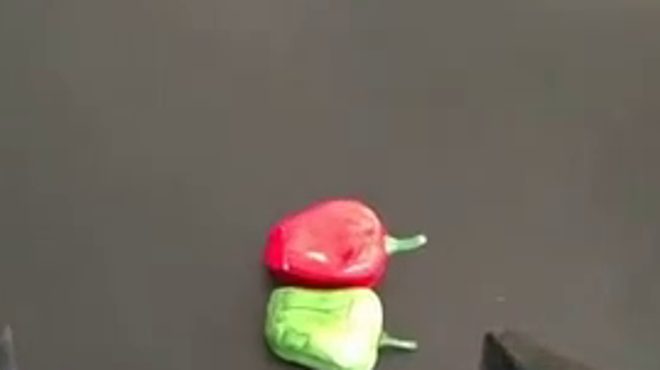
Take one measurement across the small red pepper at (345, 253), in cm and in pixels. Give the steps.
Actual size: about 2.8 cm
Opposite edges: (345, 199), (345, 285)
Size in pixels = 285 - 199 = 86 px
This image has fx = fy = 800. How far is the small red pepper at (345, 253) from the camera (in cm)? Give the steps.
Distance = focal length * actual size / size in pixels = 800 * 2.8 / 86 = 26.0 cm
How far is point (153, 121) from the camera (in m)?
0.304
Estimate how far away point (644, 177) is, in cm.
27.8
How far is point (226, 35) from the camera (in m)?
0.318
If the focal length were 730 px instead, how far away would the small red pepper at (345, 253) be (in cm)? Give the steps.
Distance = focal length * actual size / size in pixels = 730 * 2.8 / 86 = 23.8 cm
